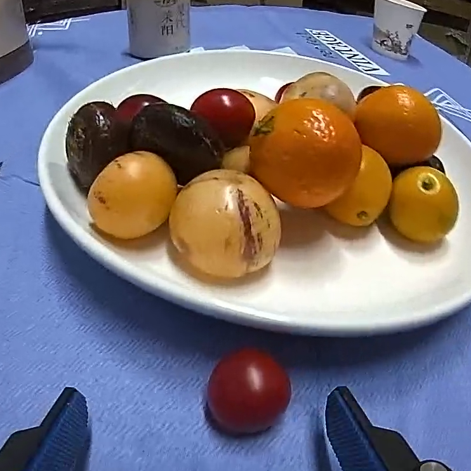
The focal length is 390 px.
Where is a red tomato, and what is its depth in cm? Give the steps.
Pixel: (248, 390)
Edge pixels: (210, 376), (284, 412)
Apparent span = √((284 - 210)² + (412 - 376)²) = 82 px
Real span ≈ 2.6 cm
Distance from the camera = focal length × real span / apparent span = 390 × 2.6 / 82 = 12.4 cm
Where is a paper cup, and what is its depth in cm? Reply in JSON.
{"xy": [396, 24], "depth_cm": 37.2}
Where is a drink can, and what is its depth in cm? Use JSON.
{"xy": [159, 15], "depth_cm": 31.0}
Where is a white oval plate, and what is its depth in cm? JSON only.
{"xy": [332, 296], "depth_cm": 15.7}
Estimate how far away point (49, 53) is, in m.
0.387
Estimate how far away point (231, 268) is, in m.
0.145
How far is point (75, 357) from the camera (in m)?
0.146
